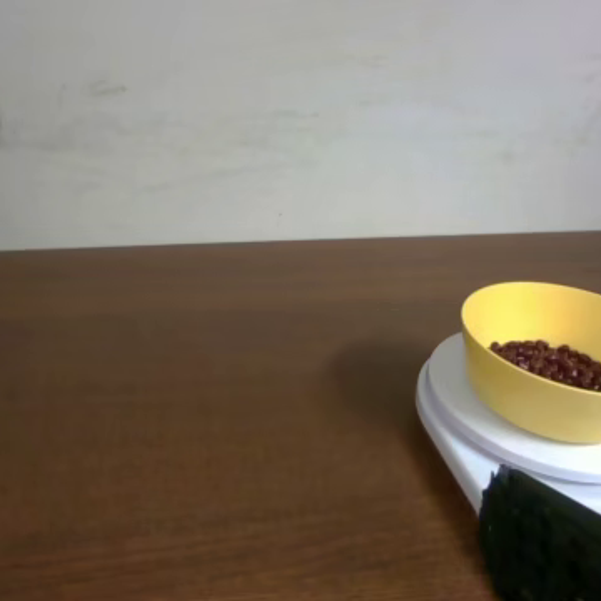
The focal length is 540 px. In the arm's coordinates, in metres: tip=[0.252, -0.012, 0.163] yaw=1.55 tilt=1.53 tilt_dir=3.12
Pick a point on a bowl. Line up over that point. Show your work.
Bowl: at (573, 409)
Going straight down, the gripper lands: below the image
Offset right in the image ≈ 0.173 m
Offset up in the image ≈ 0.148 m
Image right, in the arm's axes = (cos(yaw), sin(yaw)) = (cos(1.55), sin(1.55)) = (0.021, 1.000)
Image up, in the arm's axes = (-sin(yaw), cos(yaw)) = (-1.000, 0.021)
Move = offset right · image right + offset up · image up = 0.173 · (0.021, 1.000) + 0.148 · (-1.000, 0.021) = (-0.144, 0.176) m
Target = tip + move = (0.252, -0.012) + (-0.144, 0.176) = (0.108, 0.164) m
Distance to move = √((-0.144)² + 0.176²) = 0.227 m
Already lined up (within 0.02 m)? 0.227 ≥ 0.02, so no
